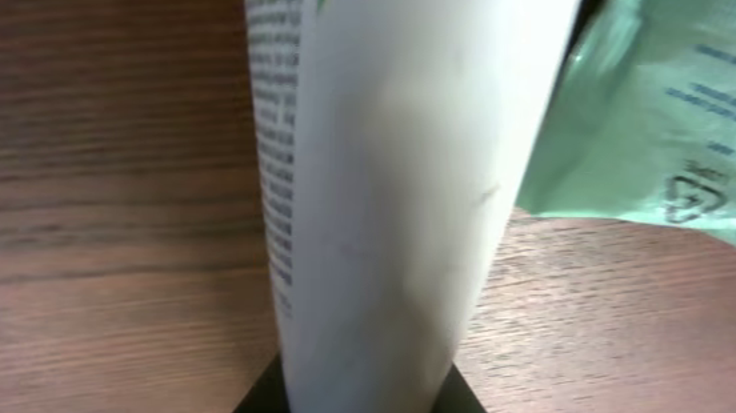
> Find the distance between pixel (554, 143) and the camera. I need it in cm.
Approximately 9.4 cm.
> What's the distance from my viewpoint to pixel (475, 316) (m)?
The depth is 0.135 m.
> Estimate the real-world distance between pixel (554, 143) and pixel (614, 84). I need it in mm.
My estimate is 16 mm.
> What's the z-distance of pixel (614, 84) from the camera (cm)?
About 8.5 cm from the camera.
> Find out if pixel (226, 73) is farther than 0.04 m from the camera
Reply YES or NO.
YES
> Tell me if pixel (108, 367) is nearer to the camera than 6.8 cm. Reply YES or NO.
NO
